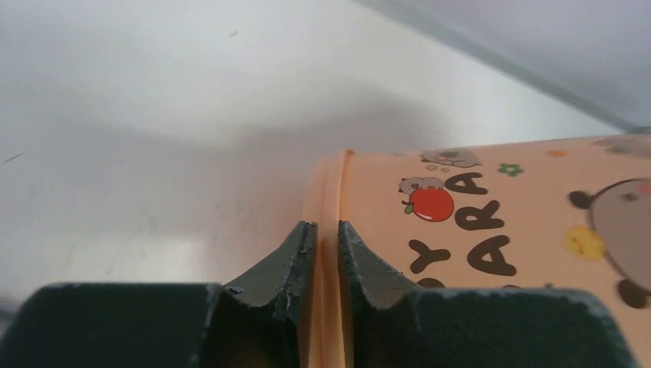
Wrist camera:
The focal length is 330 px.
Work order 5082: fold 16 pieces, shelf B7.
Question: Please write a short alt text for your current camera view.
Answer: Black gripper fingers at the edge of a peach-orange item with cartoon prints.

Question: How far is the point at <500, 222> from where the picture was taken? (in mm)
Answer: 160

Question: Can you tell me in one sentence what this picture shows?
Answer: My dark gripper fingers are around the edge of a thin, orange item printed with cartoon animals and fruit, in front of a pale, blurry surface.

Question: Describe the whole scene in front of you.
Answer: My two black gripper fingers reach up from the bottom of the view and meet at the edge of a peach-orange, sheet-like item. It is decorated with dark lettering, a red fruit, a small green flower and grey cartoon animals. Behind it is a plain, whitish surface that is out of focus, with a soft shadow on it.

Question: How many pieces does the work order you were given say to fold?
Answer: The work order says to fold 16 pieces.

